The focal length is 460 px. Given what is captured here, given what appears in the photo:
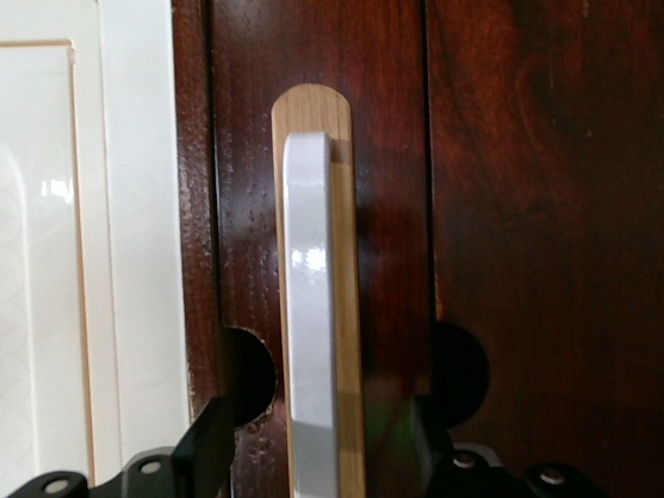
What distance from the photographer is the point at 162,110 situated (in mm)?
179

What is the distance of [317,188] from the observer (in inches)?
5.66

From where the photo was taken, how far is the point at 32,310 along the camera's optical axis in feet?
0.622

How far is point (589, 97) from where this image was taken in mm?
162

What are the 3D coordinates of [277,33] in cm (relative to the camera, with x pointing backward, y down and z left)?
(-17.2, -8.1, 2.0)

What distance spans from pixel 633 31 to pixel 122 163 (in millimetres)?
196

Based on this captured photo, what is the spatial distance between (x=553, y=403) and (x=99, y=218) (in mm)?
188

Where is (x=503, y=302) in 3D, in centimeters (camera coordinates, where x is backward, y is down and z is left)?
(-16.9, 2.0, -6.4)

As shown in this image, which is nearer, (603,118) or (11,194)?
(603,118)

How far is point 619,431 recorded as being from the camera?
0.168m

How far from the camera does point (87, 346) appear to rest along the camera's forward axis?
0.188m

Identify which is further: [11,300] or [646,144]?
[11,300]

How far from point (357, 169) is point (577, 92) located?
85 mm

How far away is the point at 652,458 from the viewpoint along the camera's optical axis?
168 mm

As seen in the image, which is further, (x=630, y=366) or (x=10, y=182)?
(x=10, y=182)

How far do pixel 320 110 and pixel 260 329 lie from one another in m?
0.086

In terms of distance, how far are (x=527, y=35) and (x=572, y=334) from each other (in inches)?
4.36

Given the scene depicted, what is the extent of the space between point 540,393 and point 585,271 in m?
0.049

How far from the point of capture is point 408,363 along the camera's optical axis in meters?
0.174

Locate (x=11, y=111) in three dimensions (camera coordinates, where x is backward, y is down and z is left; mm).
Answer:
(-184, -54, 125)

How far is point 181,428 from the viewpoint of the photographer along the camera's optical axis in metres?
0.187
